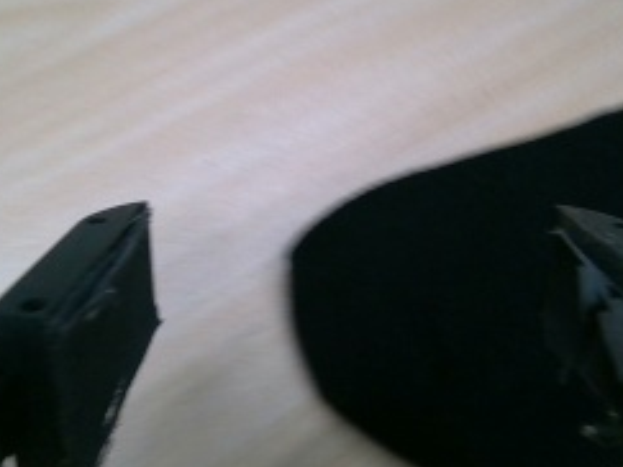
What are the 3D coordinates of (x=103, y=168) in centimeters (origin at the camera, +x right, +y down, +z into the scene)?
(-5.6, -1.8, 14.8)

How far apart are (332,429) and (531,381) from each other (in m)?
0.048

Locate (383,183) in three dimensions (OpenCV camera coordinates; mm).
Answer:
(20, -14, 157)

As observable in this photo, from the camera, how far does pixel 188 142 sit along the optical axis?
0.509 ft

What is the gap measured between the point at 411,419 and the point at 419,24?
0.431ft

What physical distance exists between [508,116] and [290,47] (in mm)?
72

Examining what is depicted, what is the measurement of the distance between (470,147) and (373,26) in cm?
5.5

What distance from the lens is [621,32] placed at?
0.201m

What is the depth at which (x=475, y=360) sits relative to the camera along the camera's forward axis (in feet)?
0.429

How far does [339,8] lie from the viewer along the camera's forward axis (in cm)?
18.8

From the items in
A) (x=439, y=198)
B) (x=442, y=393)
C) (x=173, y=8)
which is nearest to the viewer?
(x=442, y=393)

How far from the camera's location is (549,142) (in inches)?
6.67

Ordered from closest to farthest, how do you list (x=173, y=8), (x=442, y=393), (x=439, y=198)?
(x=442, y=393) < (x=439, y=198) < (x=173, y=8)

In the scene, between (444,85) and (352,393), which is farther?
(444,85)

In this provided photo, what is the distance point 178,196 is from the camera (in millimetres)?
147

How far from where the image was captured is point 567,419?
128mm

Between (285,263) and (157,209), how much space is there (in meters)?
0.036

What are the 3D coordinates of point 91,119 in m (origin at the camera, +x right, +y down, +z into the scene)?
(-0.062, -0.032, 0.154)

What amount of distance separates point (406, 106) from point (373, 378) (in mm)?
86

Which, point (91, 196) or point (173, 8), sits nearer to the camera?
point (91, 196)

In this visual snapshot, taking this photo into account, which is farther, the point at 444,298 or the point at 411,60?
the point at 411,60

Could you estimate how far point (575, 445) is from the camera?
126mm

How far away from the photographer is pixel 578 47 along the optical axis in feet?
0.637
